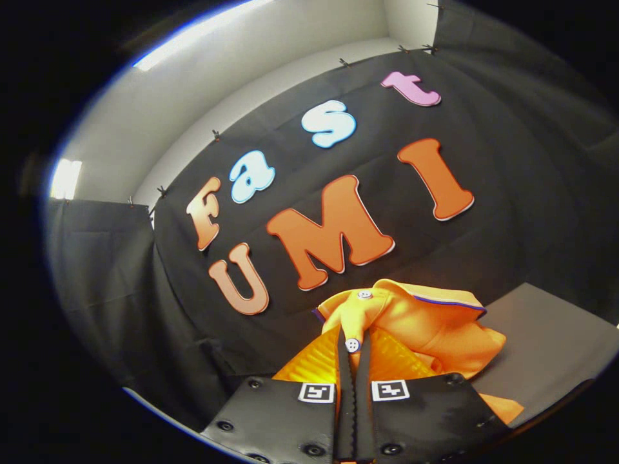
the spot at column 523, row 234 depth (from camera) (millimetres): 439
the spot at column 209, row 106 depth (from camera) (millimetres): 1122
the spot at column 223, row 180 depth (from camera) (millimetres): 933
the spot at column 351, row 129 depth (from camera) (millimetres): 687
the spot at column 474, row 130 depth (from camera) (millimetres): 506
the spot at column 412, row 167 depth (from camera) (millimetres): 599
